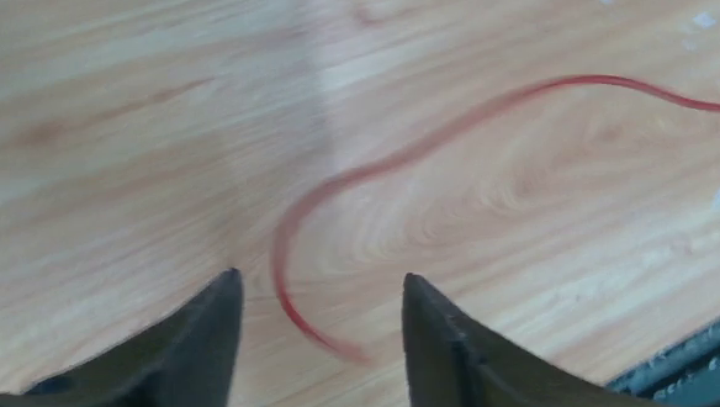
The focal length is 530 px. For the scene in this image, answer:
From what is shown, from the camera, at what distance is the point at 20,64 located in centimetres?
15.3

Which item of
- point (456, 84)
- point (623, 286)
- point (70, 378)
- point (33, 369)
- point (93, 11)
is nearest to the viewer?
point (70, 378)

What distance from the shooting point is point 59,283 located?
17.8 cm

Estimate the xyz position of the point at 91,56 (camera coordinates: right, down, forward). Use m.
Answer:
(-0.083, -0.046, 0.161)

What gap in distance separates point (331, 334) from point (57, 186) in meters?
0.128

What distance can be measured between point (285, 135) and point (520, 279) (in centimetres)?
15.2

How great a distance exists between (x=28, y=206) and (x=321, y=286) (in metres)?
0.115

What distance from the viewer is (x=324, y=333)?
236 mm

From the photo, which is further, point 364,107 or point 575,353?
point 575,353

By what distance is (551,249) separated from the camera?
28.3cm

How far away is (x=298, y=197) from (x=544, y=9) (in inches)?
5.12

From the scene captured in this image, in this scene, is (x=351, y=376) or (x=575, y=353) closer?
(x=351, y=376)

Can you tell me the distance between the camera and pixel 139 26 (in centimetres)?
16.5

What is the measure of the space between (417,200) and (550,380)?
156mm

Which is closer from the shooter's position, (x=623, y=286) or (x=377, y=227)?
(x=377, y=227)

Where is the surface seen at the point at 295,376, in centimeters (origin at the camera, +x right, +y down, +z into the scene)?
(-3.0, 7.8, 23.7)

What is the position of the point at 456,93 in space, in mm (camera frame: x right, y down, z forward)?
(39, -45, 225)

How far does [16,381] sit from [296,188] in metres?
0.125

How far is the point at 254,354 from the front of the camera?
22.3 centimetres

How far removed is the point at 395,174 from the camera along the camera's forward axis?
0.225 metres

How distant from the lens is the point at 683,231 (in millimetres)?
328

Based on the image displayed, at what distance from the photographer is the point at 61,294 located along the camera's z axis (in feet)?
0.588

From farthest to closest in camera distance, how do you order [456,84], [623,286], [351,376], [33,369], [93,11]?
[623,286] → [351,376] → [456,84] → [33,369] → [93,11]
